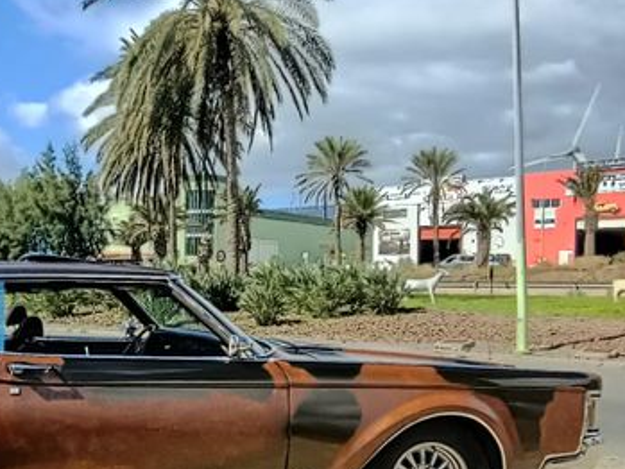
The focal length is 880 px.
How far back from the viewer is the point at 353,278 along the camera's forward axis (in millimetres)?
20947

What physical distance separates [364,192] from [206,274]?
4396cm

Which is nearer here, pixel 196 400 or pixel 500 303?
pixel 196 400

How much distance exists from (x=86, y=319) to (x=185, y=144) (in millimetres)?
19740

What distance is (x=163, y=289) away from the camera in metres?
4.44

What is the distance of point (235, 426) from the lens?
4.15m

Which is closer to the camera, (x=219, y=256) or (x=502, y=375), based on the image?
(x=502, y=375)

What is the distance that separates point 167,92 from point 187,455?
20.4 metres

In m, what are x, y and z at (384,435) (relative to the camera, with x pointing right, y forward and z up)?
(0.34, 4.45, -1.00)

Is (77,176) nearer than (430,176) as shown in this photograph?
Yes

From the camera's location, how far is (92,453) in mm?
3884

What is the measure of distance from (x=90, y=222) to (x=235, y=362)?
34375mm

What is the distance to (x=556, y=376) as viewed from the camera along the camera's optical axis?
16.3ft

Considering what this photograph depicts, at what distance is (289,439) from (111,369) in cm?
93

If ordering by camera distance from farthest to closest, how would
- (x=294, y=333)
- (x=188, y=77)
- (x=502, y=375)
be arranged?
1. (x=188, y=77)
2. (x=294, y=333)
3. (x=502, y=375)

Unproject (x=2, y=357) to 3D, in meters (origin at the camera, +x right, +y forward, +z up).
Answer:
(-1.42, 3.87, -0.56)

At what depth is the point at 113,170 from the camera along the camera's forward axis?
29.0 m

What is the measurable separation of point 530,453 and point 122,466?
217 centimetres

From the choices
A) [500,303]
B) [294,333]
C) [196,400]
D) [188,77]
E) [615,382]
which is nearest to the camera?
[196,400]

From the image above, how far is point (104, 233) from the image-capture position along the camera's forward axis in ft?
131

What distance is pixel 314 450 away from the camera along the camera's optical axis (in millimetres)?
4313

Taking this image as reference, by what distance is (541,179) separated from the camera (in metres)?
83.2

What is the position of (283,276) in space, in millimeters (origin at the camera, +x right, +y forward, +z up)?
(-723, 21010, -1000)
